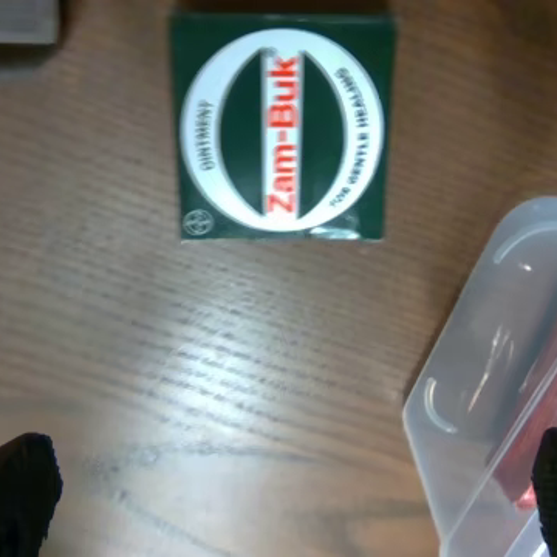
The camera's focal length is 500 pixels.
In the direction the gripper is pointing, would moving 3.3 centimeters leave the fingertips short of the dark green carton near x=282, y=76?
A) Yes B) No
Answer:
A)
Should the gripper move down or up in the image if it needs to back off from the dark green carton near x=282, y=76?
A) up B) down
Answer:
B)
